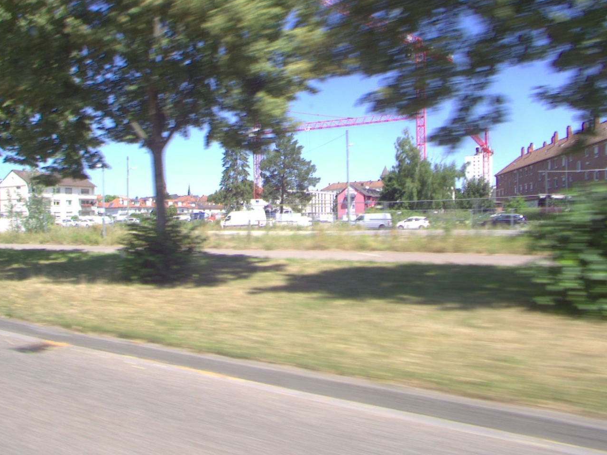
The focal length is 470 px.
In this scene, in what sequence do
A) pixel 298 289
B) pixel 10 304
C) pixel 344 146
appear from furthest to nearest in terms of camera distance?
1. pixel 344 146
2. pixel 298 289
3. pixel 10 304

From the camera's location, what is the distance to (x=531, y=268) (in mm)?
6782

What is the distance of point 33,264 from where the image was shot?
16.7 metres

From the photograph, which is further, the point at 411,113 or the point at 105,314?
the point at 411,113

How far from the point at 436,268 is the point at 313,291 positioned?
426 centimetres

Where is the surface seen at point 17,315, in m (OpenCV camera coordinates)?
(-4.38, 1.30, 6.81)

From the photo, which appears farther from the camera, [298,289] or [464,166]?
[464,166]

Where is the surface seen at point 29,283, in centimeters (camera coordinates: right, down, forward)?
(-674, 133, 1096)

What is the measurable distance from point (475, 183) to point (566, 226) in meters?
72.9

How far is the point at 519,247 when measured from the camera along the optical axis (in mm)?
7412

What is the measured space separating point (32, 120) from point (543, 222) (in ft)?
39.9

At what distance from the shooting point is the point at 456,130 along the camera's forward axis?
335 inches

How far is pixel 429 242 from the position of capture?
58.7ft

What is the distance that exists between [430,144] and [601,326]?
3891 mm

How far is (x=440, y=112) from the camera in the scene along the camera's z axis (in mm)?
8655

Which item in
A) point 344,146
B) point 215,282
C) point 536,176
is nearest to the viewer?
point 215,282

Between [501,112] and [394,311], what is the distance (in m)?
5.77

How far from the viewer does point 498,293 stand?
735 cm

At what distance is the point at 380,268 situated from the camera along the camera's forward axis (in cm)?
1258

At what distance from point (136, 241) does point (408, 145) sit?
7.13m

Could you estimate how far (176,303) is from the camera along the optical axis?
8063mm

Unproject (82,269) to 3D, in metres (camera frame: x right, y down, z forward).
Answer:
(-7.27, 1.34, 14.77)

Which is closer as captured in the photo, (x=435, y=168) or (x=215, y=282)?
(x=215, y=282)
